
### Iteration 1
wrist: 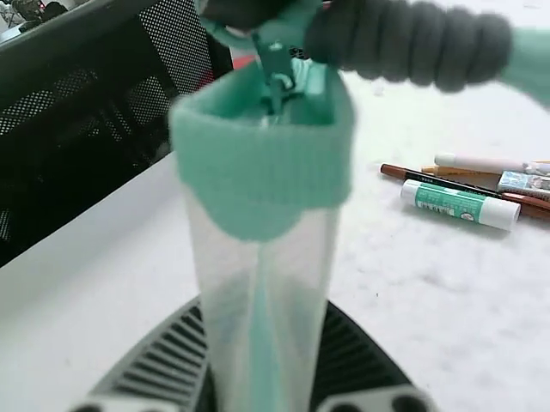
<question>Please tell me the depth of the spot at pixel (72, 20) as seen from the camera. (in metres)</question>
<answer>Around 0.364 m</answer>
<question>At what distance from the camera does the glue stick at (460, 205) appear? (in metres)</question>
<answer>Around 0.281 m</answer>

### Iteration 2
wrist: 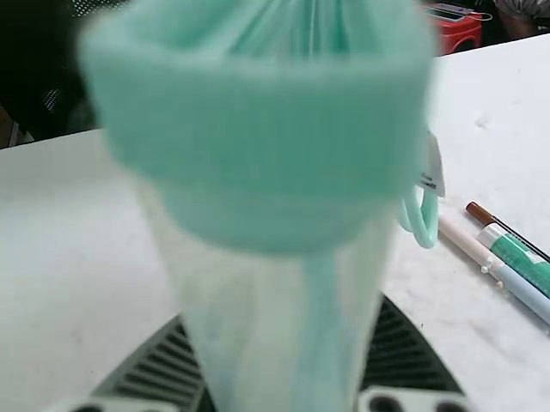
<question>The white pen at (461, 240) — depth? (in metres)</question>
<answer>Around 0.289 m</answer>
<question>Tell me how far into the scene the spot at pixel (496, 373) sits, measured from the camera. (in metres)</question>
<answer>Around 0.223 m</answer>
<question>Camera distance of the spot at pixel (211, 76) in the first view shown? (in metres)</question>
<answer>Around 0.553 m</answer>

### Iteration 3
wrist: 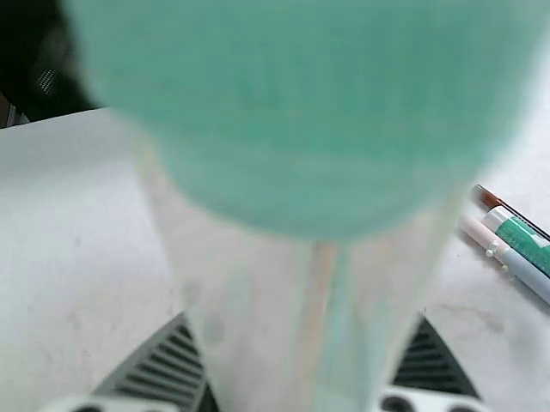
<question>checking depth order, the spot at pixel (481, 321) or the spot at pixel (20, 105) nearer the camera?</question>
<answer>The spot at pixel (481, 321)</answer>
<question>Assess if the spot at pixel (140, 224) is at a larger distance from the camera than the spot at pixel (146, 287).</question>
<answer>Yes</answer>
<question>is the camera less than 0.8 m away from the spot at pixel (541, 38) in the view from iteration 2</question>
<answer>Yes</answer>
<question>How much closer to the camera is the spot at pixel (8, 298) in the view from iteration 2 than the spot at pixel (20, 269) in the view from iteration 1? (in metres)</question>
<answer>0.136 m</answer>
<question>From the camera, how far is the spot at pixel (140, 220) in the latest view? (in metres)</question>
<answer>Around 0.298 m</answer>
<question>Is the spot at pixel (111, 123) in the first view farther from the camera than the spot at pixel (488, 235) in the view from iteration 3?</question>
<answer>Yes</answer>
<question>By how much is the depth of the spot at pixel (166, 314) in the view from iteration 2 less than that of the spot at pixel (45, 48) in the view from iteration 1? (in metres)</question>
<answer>0.108 m</answer>
